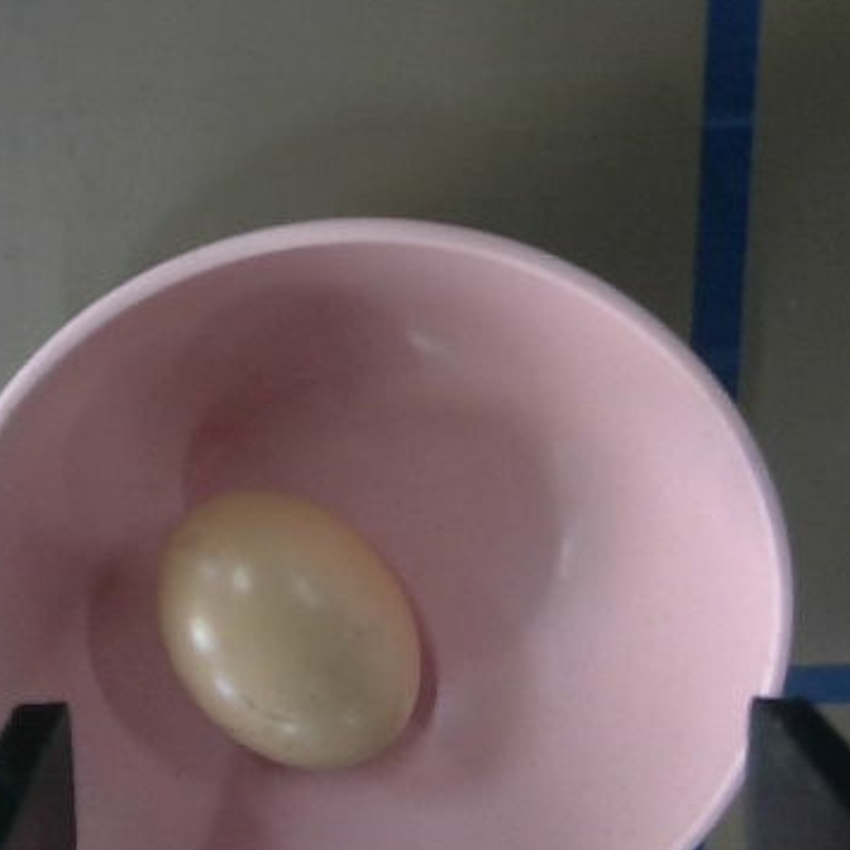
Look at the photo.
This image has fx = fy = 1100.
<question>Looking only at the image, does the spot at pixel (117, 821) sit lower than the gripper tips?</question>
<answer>yes</answer>
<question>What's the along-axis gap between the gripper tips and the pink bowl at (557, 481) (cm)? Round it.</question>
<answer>about 5 cm</answer>
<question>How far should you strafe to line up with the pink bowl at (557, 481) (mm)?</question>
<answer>right by 33 mm</answer>
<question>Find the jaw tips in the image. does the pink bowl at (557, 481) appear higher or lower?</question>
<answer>higher</answer>
